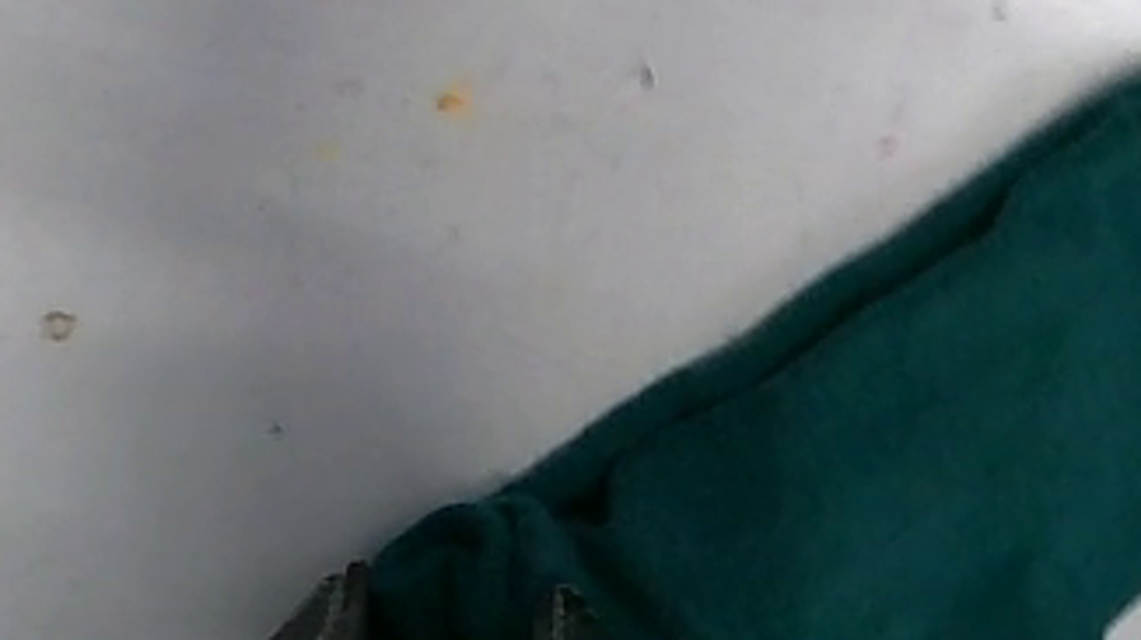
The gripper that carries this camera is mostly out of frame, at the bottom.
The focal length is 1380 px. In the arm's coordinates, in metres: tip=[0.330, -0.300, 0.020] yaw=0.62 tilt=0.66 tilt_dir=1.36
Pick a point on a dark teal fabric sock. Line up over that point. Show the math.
Dark teal fabric sock: pixel (883, 512)
Going straight down, the gripper lands at: (454, 611)
Offset right in the picture ≈ 0.062 m
Offset up in the picture ≈ -0.004 m
Picture right, in the arm's axes = (cos(yaw), sin(yaw)) = (cos(0.62), sin(0.62)) = (0.814, 0.581)
Picture up, in the arm's axes = (-sin(yaw), cos(yaw)) = (-0.581, 0.814)
Move = offset right * picture right + offset up * picture up = 0.062 * (0.814, 0.581) + (-0.004) * (-0.581, 0.814) = (0.053, 0.033) m
Goal = tip + move = (0.330, -0.300) + (0.053, 0.033) = (0.383, -0.267) m
Distance to move = sqrt(0.053^2 + 0.033^2) = 0.062 m
Lined up before the move (within 0.02 m)? 0.062 >= 0.02, so no
